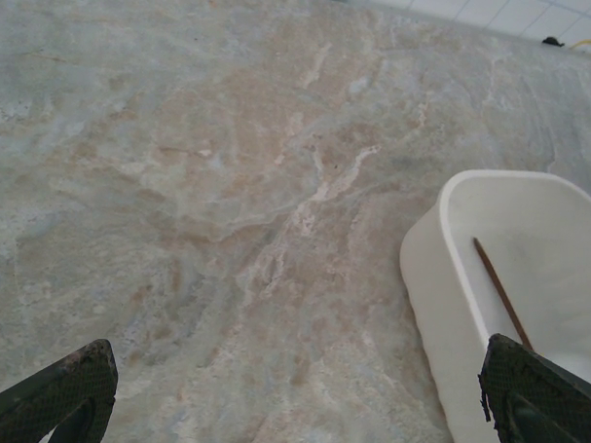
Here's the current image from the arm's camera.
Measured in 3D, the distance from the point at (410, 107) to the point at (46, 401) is 37 centimetres.
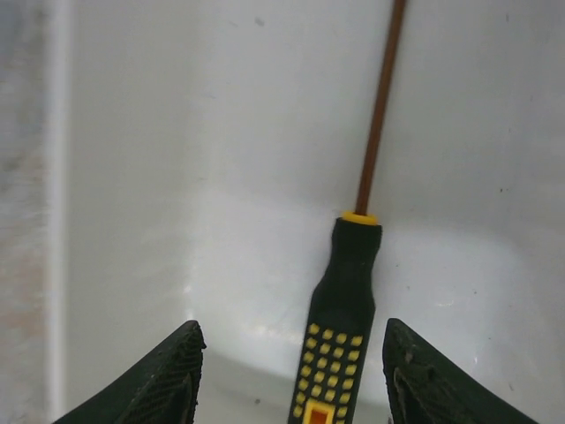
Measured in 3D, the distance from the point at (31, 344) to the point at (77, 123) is 18 centimetres.
